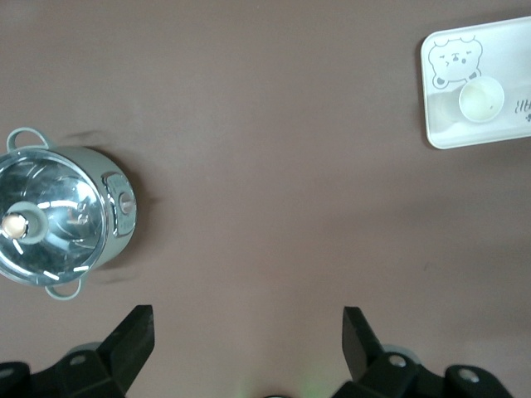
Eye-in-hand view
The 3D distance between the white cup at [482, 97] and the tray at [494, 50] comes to 130 millimeters.
